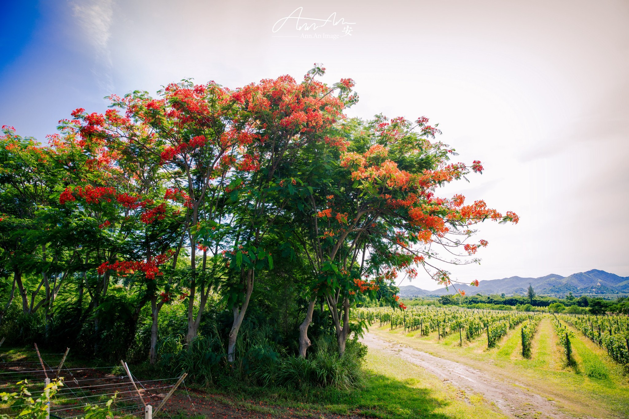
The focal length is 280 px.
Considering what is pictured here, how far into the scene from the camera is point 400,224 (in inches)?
307

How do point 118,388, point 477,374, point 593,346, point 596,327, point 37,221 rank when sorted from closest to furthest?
point 118,388, point 37,221, point 477,374, point 593,346, point 596,327

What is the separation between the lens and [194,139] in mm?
7238

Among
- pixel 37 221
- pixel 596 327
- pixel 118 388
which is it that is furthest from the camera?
pixel 596 327

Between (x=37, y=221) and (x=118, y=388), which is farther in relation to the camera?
(x=37, y=221)

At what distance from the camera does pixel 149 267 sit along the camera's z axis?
6.97m

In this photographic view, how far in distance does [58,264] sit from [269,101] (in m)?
8.06

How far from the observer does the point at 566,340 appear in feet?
41.3

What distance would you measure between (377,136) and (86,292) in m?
12.5

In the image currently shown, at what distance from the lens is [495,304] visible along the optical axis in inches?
2394

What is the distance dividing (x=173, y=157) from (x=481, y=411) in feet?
32.2

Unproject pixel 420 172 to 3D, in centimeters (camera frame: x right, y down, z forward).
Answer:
(290, -100, 768)

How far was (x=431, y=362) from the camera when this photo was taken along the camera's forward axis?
12.2 meters

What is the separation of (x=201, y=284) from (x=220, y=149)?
3.67 m

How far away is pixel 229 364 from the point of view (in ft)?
24.0

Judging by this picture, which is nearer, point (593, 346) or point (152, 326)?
point (152, 326)

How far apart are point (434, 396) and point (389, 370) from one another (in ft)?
8.94

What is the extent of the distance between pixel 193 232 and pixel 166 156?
223 cm

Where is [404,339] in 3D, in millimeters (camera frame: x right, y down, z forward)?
(6330, 9145, 19781)

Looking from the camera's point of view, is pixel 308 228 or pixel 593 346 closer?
pixel 308 228

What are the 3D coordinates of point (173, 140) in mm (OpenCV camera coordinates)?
(-3887, -1903, 7793)

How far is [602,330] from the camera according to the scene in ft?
69.0

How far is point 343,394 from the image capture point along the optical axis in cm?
706
